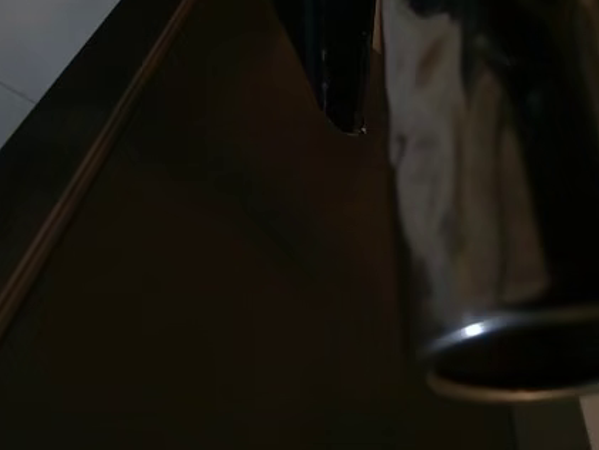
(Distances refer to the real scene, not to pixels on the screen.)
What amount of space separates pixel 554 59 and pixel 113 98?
0.396 meters

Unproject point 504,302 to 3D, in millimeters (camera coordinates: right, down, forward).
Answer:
(16, 6, 43)

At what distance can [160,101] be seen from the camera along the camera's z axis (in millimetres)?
431

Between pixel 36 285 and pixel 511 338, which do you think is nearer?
pixel 511 338

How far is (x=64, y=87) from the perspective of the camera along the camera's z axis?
15.06 inches

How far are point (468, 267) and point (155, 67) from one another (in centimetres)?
44.5

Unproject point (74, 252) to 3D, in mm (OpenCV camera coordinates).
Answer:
(-126, 15, 321)

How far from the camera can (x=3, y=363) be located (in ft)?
0.885

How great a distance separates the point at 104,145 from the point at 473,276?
1.193 feet

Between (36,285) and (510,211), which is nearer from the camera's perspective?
(510,211)

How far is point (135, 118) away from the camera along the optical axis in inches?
15.99

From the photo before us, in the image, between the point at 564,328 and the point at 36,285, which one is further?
the point at 36,285

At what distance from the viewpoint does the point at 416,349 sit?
49 millimetres

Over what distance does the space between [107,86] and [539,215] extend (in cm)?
40.8

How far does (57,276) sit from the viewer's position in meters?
0.307

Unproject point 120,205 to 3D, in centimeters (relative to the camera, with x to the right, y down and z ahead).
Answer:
(-11.2, -1.2, 35.6)

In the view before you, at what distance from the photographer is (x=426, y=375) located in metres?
0.053

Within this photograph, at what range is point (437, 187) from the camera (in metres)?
0.050

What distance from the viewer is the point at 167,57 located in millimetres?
467
